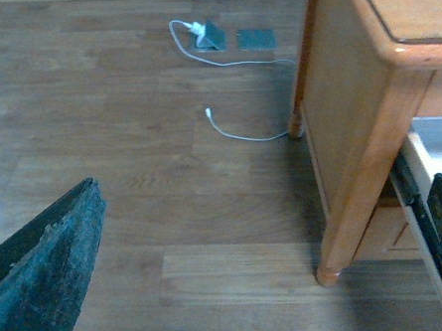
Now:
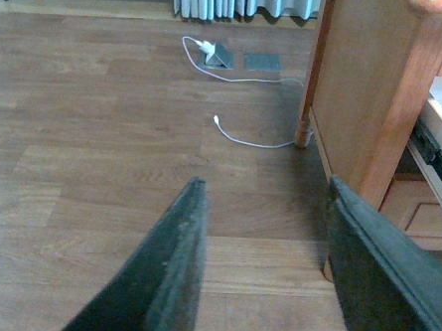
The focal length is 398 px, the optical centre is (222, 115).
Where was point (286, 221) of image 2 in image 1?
[280, 222]
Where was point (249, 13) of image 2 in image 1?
out of view
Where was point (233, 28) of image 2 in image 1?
[225, 1]
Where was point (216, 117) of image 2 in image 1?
[208, 110]
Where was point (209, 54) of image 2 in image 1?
[199, 35]
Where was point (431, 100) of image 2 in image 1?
[412, 136]
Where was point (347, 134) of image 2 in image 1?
[331, 150]
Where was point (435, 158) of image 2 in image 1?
[414, 202]
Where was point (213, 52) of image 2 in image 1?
[203, 33]
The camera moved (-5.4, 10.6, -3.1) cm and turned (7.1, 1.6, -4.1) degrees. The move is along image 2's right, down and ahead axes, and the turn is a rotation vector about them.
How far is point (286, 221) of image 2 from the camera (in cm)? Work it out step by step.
In image 1: (280, 222)
Lens distortion: small
Without the rotation = (280, 222) rotated by (-7.1, -1.6, 4.1) degrees = (261, 280)
Parallax in y = 280 - 221 = 59 px
Pixels from centre = 280 - 115 = 165 px
Depth = (focal length * move down - pixels from centre * move ahead) / parallax = (398 * 10.6 - 165 * (-3.1)) / 59 = (4218.8 - (-511.5)) / 59 = 4730.3 / 59 = 80.2 cm
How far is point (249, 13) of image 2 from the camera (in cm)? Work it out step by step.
In image 1: out of view, so can't triangulate
Depth: about 166.5 cm
